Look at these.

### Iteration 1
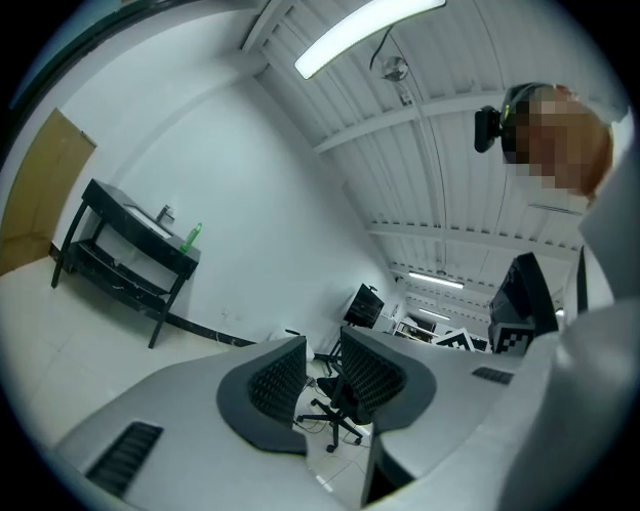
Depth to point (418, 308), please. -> ~14.7ft
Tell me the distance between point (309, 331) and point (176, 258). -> ~7.1ft

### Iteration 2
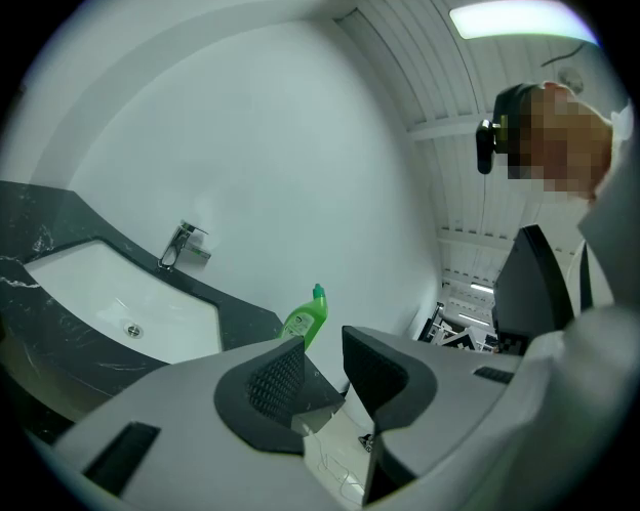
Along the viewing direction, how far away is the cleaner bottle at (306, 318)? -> ~1.2ft
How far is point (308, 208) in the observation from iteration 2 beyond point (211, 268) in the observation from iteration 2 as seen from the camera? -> ~0.6ft

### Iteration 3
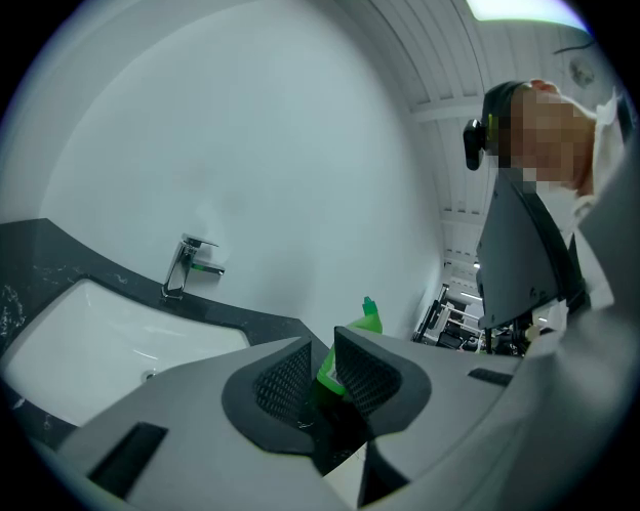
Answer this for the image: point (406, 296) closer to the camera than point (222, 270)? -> no
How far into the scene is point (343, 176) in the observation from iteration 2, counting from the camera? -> ~2.6ft
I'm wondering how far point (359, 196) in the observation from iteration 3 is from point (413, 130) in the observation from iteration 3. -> ~3.6ft
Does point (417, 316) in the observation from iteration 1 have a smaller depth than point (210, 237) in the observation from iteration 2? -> no
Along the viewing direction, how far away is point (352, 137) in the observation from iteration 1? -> ~4.8ft
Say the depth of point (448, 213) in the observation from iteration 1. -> ~5.7ft
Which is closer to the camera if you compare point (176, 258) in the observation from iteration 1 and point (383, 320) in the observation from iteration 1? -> point (176, 258) in the observation from iteration 1
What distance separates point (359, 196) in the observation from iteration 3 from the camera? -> ~2.5ft
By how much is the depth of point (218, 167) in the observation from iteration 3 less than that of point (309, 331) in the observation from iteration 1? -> 6.8ft
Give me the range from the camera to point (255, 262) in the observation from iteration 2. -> ~2.0ft
